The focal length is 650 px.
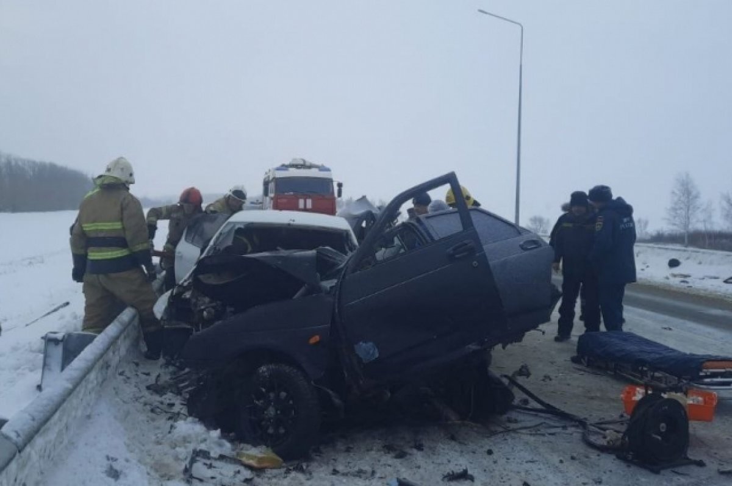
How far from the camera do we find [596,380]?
667 centimetres

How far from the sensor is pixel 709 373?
16.6ft

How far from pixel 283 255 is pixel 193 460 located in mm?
1632

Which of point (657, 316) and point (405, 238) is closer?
point (405, 238)

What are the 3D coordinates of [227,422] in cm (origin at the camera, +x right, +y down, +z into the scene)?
(-105, 136, 489)

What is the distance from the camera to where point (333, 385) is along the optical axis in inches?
193

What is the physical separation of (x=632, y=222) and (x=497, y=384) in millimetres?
3484

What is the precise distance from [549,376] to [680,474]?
99.7 inches

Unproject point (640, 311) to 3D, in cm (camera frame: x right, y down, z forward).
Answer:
(501, 125, 1179)

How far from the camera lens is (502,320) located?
4598mm

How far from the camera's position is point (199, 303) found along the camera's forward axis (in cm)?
549

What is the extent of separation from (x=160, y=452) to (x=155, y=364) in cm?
235

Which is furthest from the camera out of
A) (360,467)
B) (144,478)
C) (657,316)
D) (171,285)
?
(657,316)

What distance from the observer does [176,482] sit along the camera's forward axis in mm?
3838

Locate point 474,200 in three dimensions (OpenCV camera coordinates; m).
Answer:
(1.49, -0.58, 8.88)

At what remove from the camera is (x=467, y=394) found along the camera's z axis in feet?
17.4

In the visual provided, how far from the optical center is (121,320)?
595 centimetres

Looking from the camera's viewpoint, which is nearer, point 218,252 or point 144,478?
point 144,478

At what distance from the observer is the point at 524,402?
19.4ft

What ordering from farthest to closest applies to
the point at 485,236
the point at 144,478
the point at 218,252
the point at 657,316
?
1. the point at 657,316
2. the point at 218,252
3. the point at 485,236
4. the point at 144,478

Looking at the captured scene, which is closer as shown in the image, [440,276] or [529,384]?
[440,276]

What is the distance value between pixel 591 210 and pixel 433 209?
208cm

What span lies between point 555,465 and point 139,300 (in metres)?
4.28
